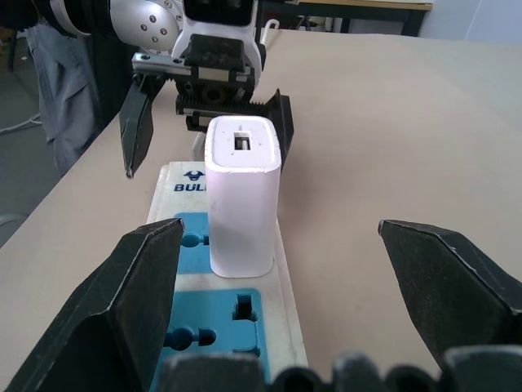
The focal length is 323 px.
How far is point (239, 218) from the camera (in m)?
0.112
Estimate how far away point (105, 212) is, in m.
0.195
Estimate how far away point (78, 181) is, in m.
0.218
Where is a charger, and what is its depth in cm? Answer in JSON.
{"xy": [242, 196], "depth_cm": 10.8}
